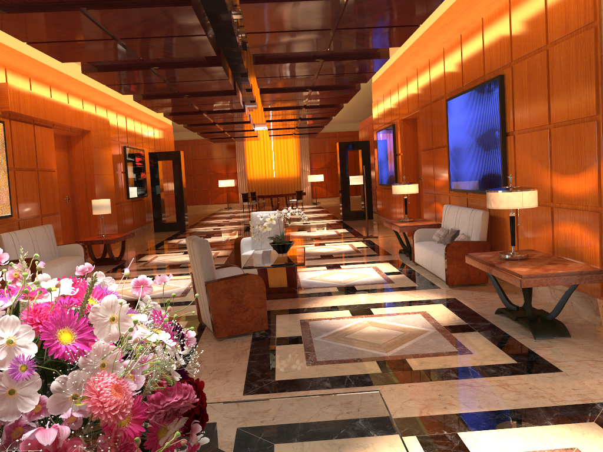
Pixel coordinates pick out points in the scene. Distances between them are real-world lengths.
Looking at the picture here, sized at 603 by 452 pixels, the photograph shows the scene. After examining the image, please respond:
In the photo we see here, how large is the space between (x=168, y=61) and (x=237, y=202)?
20.0 m

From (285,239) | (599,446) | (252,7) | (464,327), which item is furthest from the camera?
(285,239)

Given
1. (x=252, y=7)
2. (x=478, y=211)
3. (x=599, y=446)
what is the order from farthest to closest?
1. (x=478, y=211)
2. (x=252, y=7)
3. (x=599, y=446)

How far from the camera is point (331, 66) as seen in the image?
340 inches

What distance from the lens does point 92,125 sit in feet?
37.5

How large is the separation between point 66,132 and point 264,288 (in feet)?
24.0

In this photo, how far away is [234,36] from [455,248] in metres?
5.85

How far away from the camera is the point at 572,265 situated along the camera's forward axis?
14.8 ft

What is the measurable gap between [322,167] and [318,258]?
18.8 m

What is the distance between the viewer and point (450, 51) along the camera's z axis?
807 cm

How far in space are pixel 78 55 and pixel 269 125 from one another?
35.7 ft

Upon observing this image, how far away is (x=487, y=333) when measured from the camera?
15.3ft

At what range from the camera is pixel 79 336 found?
849 mm

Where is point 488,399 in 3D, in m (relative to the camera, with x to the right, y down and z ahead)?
(1.21, 1.25, 3.37)

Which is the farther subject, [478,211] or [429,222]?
[429,222]

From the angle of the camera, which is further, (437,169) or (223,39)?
(223,39)

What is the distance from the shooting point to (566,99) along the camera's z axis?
195 inches

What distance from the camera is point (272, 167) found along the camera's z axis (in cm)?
2778

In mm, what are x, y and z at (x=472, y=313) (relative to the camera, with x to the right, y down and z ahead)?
(1756, 1112, 5357)

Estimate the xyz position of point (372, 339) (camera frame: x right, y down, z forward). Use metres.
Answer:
(0.64, 1.21, 4.69)

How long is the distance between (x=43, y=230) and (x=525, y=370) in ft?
24.3

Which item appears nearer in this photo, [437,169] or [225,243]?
[437,169]

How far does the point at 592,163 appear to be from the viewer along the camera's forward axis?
15.2 feet
